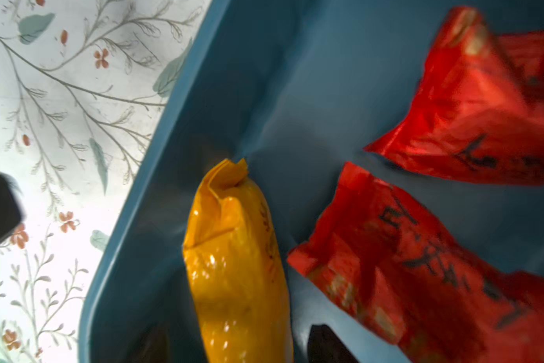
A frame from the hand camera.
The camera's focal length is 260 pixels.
To face the red bag @ (516, 116) head-on, the hand should translate 88 millimeters right and 69 millimeters up.
To be level with the red bag @ (516, 116), the gripper must still advance 23 millimeters.
